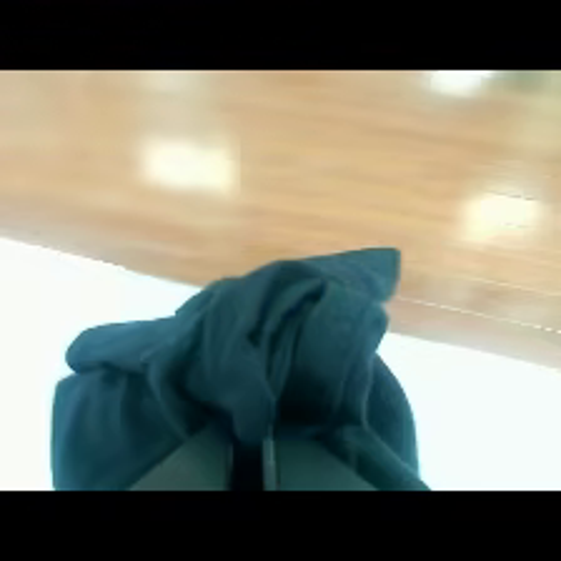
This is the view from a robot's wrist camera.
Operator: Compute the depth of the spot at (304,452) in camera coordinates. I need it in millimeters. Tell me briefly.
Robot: The depth is 155 mm.
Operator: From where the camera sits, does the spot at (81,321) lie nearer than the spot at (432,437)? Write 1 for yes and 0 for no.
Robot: 0
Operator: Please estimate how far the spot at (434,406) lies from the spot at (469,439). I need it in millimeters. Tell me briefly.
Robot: Approximately 51 mm.
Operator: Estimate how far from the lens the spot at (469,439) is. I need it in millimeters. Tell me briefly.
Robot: Close to 647 mm.
